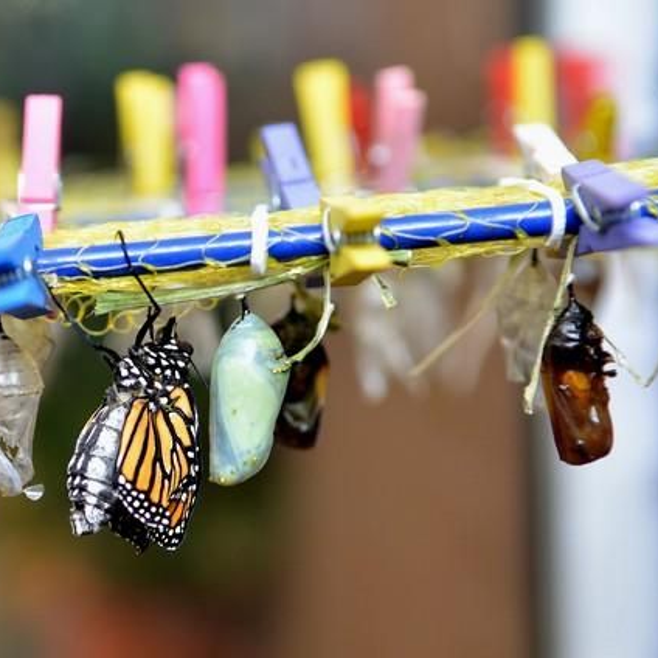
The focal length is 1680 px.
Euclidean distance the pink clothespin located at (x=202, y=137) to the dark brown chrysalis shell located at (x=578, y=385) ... 4.7 in.
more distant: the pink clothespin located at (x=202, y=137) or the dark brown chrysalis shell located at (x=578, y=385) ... The pink clothespin.
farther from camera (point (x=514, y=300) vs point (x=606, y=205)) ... Point (x=514, y=300).
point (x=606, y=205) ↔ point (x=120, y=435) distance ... 3.1 in.
